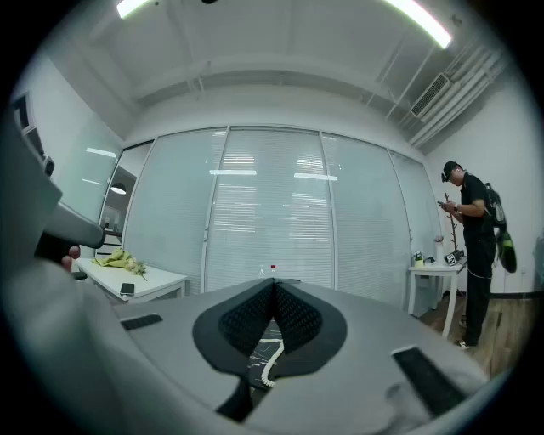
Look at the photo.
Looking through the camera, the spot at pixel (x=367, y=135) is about 136.5cm away.
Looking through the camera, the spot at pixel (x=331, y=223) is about 106.3cm away.
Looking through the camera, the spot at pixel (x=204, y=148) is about 120.5cm away.
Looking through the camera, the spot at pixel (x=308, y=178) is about 115.7cm away.
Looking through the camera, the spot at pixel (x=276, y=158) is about 120.4cm away.
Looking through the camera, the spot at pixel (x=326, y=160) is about 121.0cm away.
